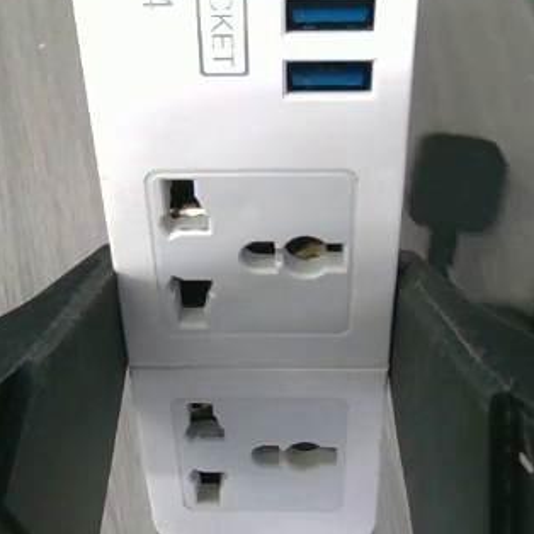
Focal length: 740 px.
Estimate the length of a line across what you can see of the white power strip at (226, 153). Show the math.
True span ≈ 4.7 cm
Edge pixels: (97, 153), (405, 153)
Span in the image = 405 - 97 = 308 px
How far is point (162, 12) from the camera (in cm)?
10.2
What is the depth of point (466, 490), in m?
0.09
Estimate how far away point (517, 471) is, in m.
0.07
